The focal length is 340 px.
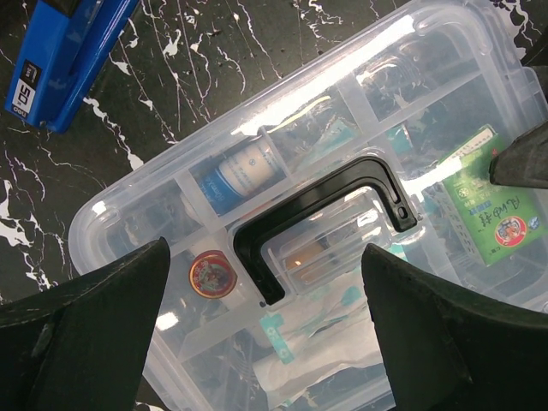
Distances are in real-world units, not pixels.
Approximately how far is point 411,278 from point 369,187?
0.188ft

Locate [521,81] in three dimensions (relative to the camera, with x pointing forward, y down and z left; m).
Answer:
(0.150, -0.057, -0.114)

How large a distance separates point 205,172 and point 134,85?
0.16m

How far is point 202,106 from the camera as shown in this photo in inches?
10.59

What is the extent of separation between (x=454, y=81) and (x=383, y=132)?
0.04m

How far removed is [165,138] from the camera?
27.3 cm

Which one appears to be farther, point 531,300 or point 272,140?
point 531,300

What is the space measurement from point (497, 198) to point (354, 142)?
7.4cm

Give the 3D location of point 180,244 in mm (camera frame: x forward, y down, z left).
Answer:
(157, 17, 41)

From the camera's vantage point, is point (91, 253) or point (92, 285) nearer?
point (92, 285)

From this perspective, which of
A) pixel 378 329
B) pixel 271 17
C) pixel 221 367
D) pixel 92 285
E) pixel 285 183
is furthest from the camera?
pixel 271 17

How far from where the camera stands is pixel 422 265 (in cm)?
16.7

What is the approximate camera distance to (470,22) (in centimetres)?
14.1

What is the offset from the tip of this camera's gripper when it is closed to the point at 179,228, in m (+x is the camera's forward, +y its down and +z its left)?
(0.005, -0.010, 0.039)

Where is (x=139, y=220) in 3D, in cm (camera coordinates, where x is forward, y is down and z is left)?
(15.3, 0.6, 5.9)

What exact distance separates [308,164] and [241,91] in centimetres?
14.6

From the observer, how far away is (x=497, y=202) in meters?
0.16

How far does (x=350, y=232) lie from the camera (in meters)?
0.15

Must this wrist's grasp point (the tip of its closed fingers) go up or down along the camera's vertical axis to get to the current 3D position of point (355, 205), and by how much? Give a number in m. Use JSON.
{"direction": "up", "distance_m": 0.020}

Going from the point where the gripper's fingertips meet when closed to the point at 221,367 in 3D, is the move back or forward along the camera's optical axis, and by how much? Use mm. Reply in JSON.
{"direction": "forward", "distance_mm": 27}

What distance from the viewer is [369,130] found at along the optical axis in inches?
5.75

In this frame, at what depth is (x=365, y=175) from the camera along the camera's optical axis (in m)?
0.15

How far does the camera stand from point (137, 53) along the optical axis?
261mm

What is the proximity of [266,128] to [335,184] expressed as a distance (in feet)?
0.13

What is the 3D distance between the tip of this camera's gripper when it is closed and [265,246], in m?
0.004

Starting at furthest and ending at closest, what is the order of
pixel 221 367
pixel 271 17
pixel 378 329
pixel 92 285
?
pixel 271 17 > pixel 221 367 > pixel 378 329 > pixel 92 285

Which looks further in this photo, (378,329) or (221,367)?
(221,367)
